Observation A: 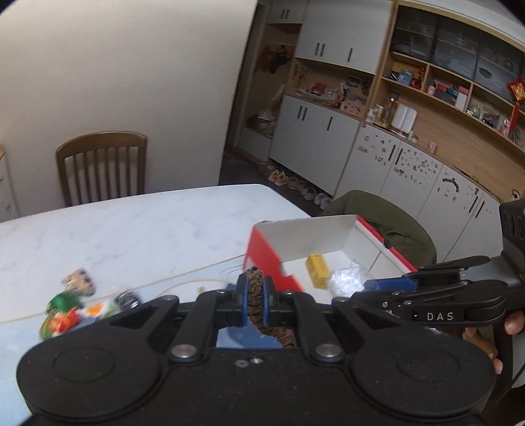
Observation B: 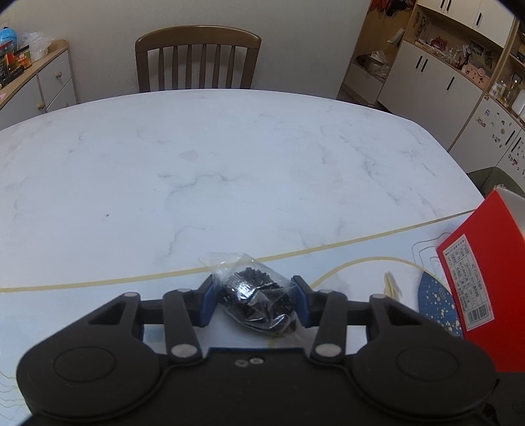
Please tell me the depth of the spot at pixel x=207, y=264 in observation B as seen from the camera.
The camera is 17.8 cm from the spot at pixel x=207, y=264 in observation B.
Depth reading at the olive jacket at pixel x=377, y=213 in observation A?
Roughly 89.6 cm.
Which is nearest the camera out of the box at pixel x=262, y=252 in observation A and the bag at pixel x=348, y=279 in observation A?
The bag, by the look of it.
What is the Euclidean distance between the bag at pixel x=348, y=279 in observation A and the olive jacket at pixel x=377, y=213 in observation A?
They're about 78.0 cm apart.
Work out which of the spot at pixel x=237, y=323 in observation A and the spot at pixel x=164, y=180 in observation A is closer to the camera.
The spot at pixel x=237, y=323 in observation A, it seems.
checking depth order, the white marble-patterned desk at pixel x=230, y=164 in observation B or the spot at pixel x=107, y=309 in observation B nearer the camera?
It looks like the spot at pixel x=107, y=309 in observation B is nearer.
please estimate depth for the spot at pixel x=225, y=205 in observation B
Depth: 21.4 cm.
